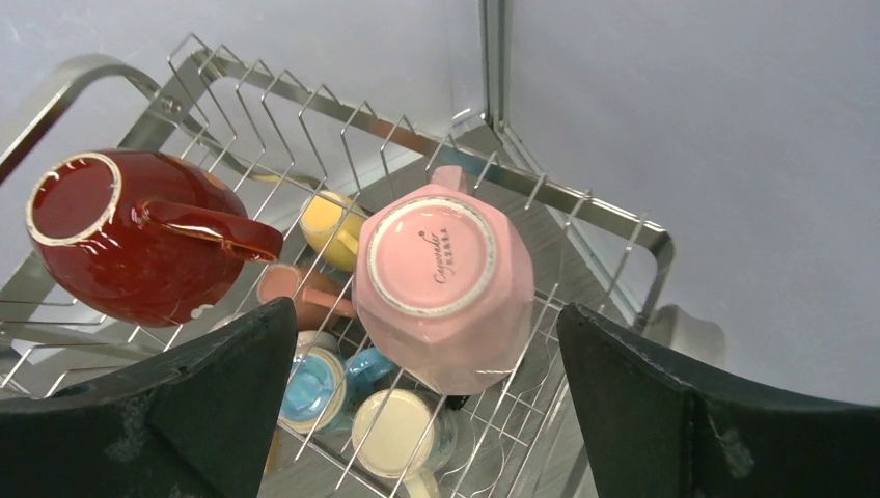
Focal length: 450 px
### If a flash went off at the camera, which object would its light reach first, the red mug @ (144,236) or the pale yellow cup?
the red mug

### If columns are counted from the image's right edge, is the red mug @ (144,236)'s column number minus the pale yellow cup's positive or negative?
positive

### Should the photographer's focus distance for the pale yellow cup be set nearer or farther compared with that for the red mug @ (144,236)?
farther

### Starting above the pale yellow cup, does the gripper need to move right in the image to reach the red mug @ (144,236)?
no

